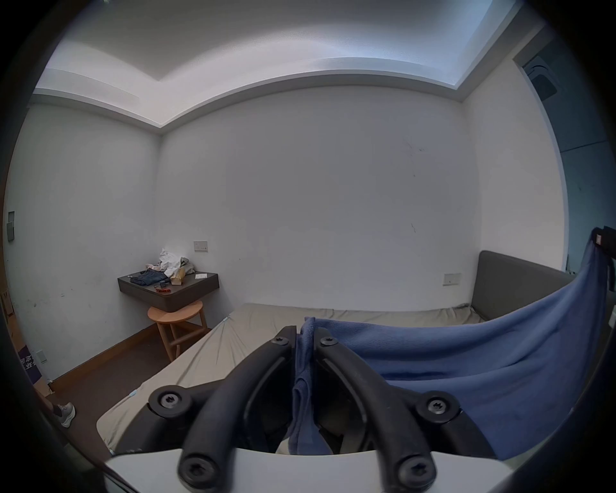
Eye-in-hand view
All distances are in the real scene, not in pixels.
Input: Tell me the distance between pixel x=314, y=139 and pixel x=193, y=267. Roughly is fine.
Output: The straight-line distance between pixel x=314, y=139 and pixel x=193, y=267 is 156 cm.
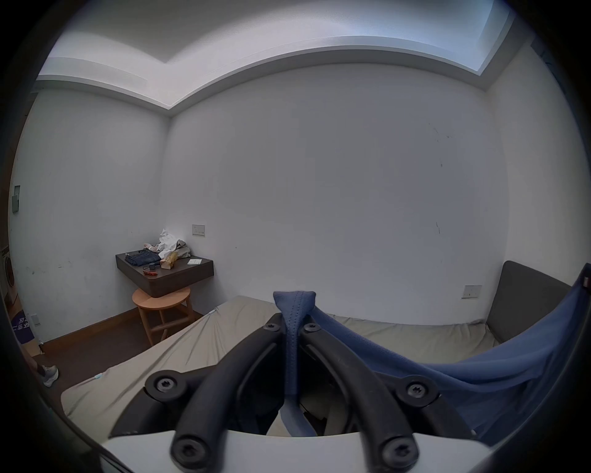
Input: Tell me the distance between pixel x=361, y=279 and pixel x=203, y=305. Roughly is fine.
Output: The straight-line distance between pixel x=361, y=279 and pixel x=203, y=305 is 147 cm.
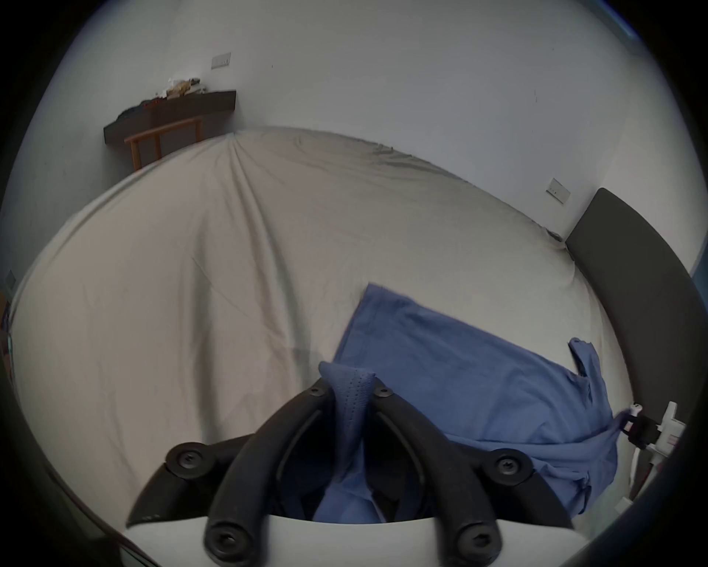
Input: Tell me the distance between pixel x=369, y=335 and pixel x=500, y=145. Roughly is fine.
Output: The straight-line distance between pixel x=369, y=335 and pixel x=500, y=145 is 117 cm.
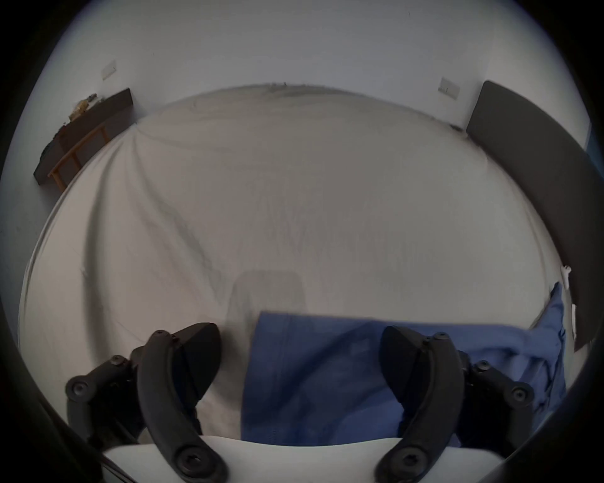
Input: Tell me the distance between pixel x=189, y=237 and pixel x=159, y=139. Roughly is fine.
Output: The straight-line distance between pixel x=189, y=237 and pixel x=159, y=139 is 34 cm.
